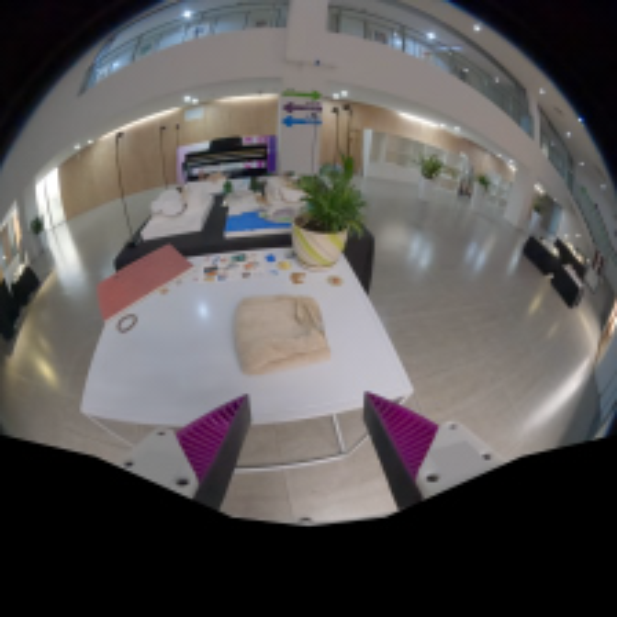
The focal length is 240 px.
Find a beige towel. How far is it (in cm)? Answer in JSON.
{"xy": [274, 331], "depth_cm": 55.7}
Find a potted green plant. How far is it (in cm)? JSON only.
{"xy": [331, 210], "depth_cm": 63.0}
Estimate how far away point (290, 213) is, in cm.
101.0
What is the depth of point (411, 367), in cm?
150.4
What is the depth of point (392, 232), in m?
3.037
